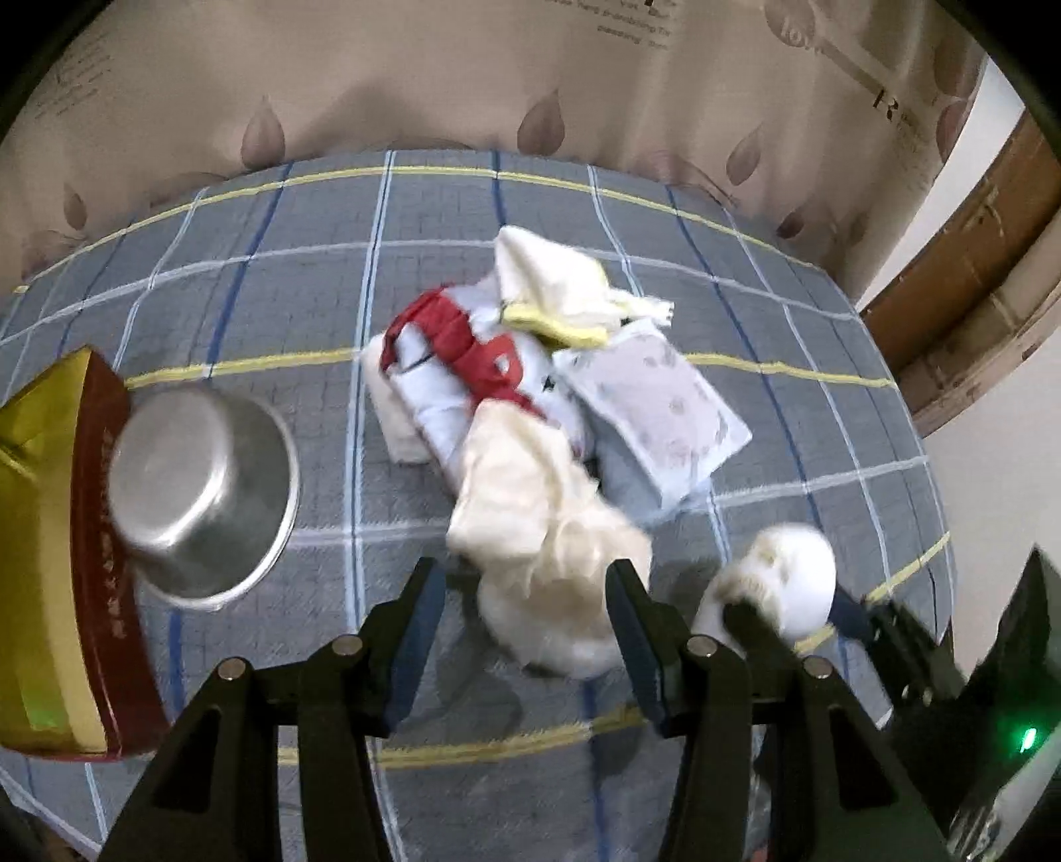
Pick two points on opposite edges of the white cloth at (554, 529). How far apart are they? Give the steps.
Real size: about 6.5 cm
Edge pixels: (478, 592), (598, 494)
Size in the image = sqrt((598 - 478)^2 + (592 - 494)^2) = 155 px
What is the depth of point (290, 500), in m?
0.181
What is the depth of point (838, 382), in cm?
33.6
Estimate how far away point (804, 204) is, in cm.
41.1
